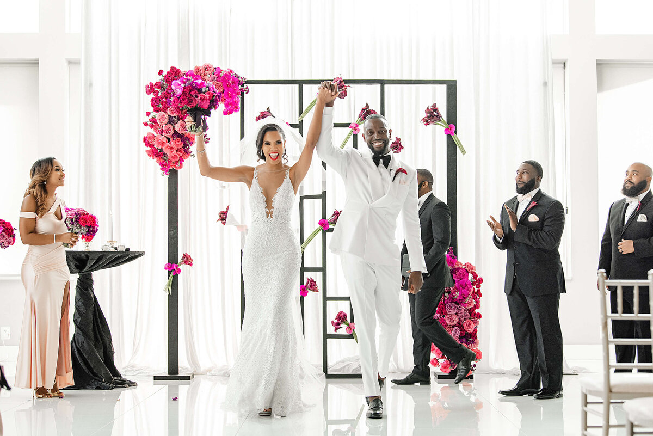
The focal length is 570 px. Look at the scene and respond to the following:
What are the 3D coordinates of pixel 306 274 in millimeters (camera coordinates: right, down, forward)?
(-208, 588, 6004)

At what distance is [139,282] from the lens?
587cm

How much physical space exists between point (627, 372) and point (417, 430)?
8.84 feet

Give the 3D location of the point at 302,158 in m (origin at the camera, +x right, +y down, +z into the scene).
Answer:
(-0.17, -0.41, 3.96)

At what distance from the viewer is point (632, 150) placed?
668cm

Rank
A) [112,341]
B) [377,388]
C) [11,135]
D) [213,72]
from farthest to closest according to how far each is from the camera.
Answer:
1. [11,135]
2. [112,341]
3. [213,72]
4. [377,388]

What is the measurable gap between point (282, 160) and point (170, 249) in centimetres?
184

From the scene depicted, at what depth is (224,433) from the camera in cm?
350

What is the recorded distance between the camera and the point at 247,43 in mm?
6066

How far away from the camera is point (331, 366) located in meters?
5.64

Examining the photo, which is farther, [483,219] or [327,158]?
[483,219]

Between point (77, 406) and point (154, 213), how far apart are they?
7.38ft

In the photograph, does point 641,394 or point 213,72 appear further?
point 213,72

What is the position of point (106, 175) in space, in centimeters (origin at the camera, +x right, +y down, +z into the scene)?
(-230, -44, 597)

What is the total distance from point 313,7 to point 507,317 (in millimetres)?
3855

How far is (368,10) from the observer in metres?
6.15

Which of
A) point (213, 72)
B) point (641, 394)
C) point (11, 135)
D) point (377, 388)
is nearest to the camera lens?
point (641, 394)

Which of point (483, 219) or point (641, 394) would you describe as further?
point (483, 219)

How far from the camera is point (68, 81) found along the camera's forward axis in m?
6.45

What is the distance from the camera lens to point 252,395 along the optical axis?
3846 mm

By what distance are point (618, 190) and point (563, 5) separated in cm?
224

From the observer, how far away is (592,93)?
21.2ft

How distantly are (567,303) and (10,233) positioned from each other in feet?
18.3
